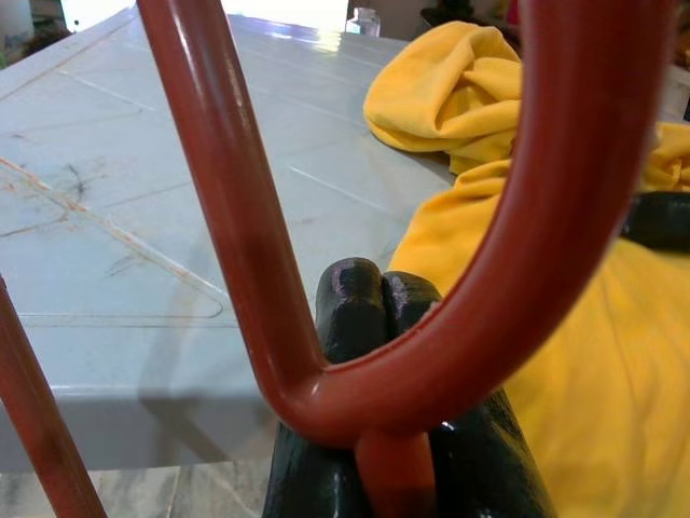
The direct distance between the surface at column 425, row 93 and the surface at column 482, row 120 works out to 5.9 cm.
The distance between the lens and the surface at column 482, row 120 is 26.4 cm.
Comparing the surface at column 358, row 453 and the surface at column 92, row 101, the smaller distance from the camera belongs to the surface at column 358, row 453.
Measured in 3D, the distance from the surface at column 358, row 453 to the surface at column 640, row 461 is 13.1 cm.
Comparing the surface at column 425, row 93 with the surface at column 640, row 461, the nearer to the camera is the surface at column 640, row 461.
